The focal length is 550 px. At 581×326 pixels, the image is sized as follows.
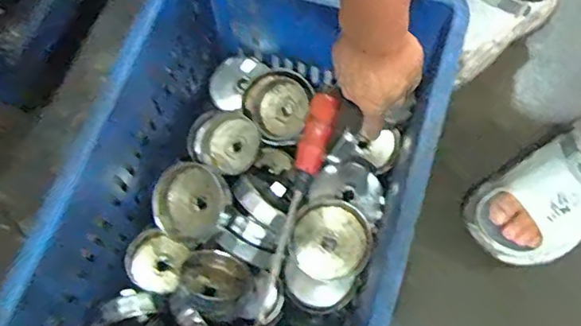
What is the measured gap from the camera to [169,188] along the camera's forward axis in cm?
68.1

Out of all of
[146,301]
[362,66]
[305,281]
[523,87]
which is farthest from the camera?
[523,87]

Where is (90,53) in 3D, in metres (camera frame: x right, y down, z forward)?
(-0.323, -0.176, 0.887)

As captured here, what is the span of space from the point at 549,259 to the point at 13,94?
816 mm

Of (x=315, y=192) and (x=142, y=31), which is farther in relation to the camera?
(x=315, y=192)

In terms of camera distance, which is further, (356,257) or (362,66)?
(356,257)

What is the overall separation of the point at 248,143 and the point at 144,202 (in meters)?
0.15

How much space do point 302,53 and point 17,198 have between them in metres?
0.48

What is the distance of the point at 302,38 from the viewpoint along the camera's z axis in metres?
0.74

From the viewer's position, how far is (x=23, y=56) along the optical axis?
822mm

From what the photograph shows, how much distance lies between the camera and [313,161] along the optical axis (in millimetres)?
659

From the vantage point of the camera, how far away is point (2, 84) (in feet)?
2.76

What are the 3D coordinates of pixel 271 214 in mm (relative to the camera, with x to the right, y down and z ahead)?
(-23, 62, 664)

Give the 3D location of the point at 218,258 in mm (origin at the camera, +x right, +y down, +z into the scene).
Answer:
(-86, 114, 655)

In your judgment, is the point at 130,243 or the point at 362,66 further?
the point at 130,243

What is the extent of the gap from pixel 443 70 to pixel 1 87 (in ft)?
2.18

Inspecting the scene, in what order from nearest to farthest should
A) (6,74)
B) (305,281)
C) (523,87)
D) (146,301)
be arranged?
(146,301)
(305,281)
(6,74)
(523,87)

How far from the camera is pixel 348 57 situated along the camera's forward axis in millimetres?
537

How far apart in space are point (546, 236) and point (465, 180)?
234 millimetres

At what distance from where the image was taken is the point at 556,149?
72.8 centimetres

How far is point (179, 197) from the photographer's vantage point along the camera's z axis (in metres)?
0.69

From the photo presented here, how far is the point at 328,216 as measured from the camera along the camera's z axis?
0.66 metres

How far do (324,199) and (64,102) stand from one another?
18.52 inches
